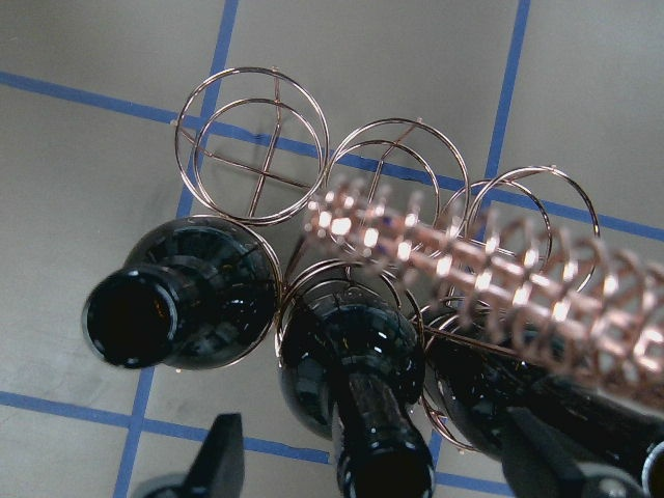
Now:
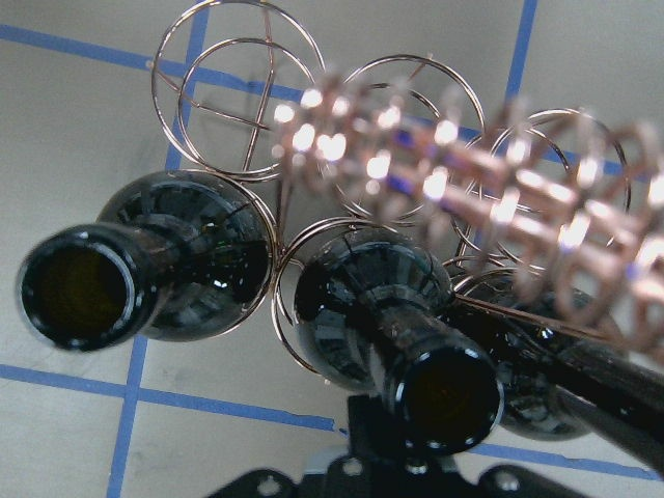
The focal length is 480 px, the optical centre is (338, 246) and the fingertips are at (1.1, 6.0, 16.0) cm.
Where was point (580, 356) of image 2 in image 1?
[548, 387]
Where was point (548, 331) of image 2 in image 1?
[523, 364]
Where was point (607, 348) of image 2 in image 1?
[574, 380]
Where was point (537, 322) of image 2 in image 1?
[512, 355]
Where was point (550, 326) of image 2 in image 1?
[523, 359]
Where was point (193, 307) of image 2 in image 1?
[208, 338]
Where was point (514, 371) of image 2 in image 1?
[494, 403]
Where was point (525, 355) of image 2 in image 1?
[502, 387]
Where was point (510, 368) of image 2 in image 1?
[489, 399]
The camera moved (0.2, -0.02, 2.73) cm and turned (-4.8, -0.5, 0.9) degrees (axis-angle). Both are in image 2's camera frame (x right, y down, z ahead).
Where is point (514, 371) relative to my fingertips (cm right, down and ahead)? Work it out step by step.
Match in image 1: (494, 403)
Lens distortion: small
With the camera's turn undone = (494, 403) rotated by (4.8, 0.5, -0.9) degrees = (497, 358)
Disparity in x = 497 - 514 = -17 px
Pixels from centre = 497 - 338 = 159 px
Depth = (focal length · move right - pixels from centre · move ahead) / disparity = (480 · 0.2 - 159 · 2.73) / (-17) = (96 - 434.07) / (-17) = -338.07 / (-17) = 19.9 cm
Right of the camera = (x - centre x) · depth / focal length = (514 - 338) · 19.9 / 480 = 7.3 cm
Down from the camera = (y - centre y) · depth / focal length = (371 - 246) · 19.9 / 480 = 5.2 cm
Offset = (right, down, depth) - fingertips = (7.3, 5.2, 19.9) - (1.1, 6.0, 16.0) = (6.2, -0.8, 3.9) cm
Between the fingers? no
